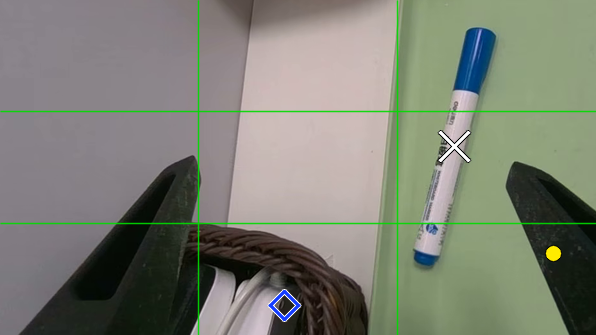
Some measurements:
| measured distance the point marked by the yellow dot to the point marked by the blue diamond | 191 mm |
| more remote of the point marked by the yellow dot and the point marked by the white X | The point marked by the white X |
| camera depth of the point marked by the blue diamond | 258 mm |
